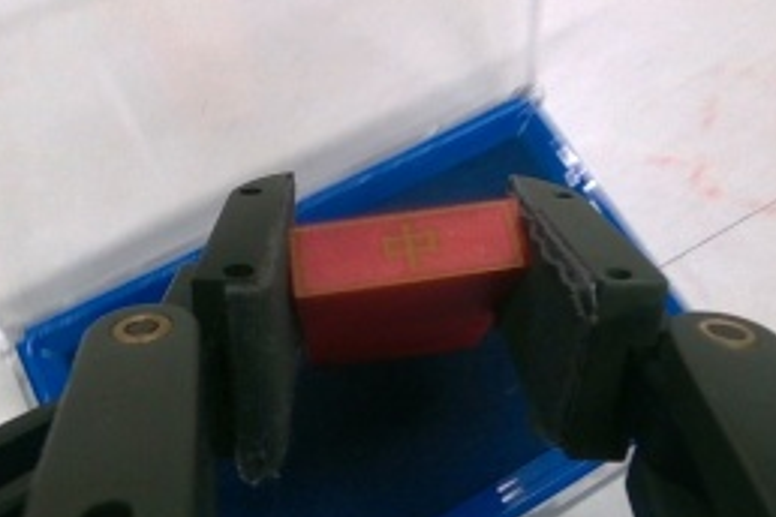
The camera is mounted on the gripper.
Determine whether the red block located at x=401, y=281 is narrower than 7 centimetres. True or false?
True

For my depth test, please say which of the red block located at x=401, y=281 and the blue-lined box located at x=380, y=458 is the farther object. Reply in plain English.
The blue-lined box.

